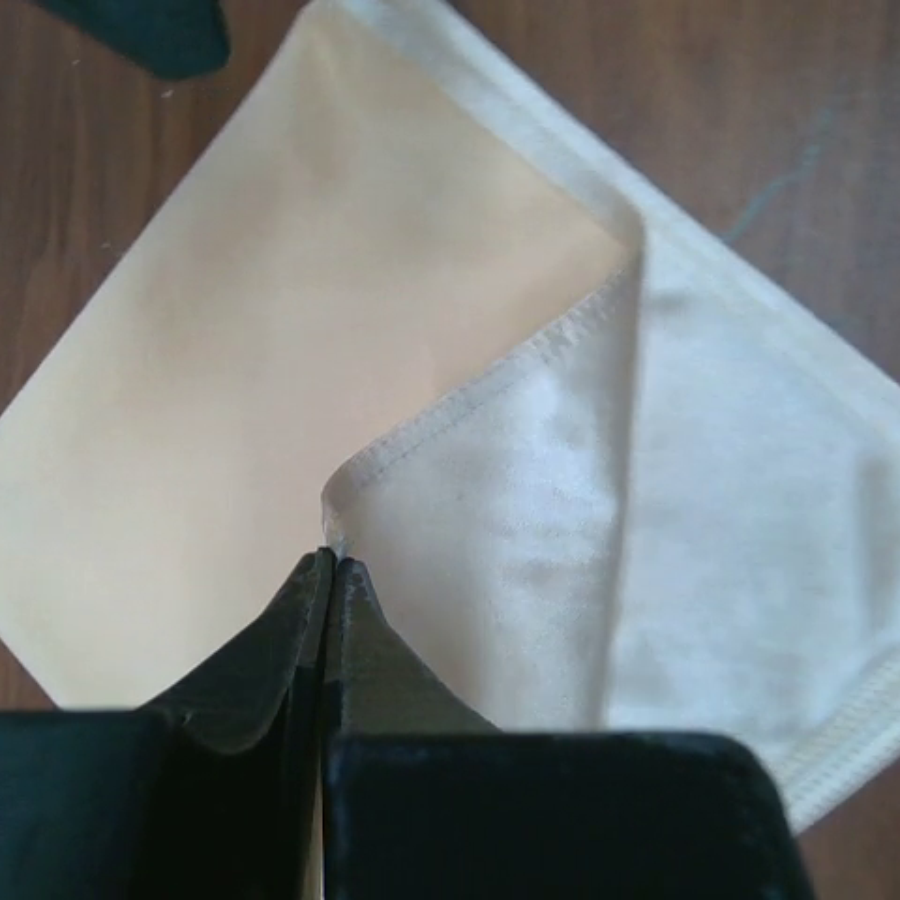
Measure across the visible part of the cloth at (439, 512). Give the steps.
Actual size ≈ 25.5 cm
Edges: (132, 253), (807, 823)
Size in the image = sqrt((807 - 132)^2 + (823 - 253)^2) = 883 px
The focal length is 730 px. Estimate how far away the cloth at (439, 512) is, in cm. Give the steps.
Distance = focal length * actual size / size in the image = 730 * 25.5 / 883 = 21.1 cm
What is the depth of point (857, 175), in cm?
18.1
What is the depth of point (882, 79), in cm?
17.9
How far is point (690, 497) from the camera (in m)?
0.193
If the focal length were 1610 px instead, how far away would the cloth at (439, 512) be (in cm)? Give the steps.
Distance = focal length * actual size / size in the image = 1610 * 25.5 / 883 = 46.5 cm
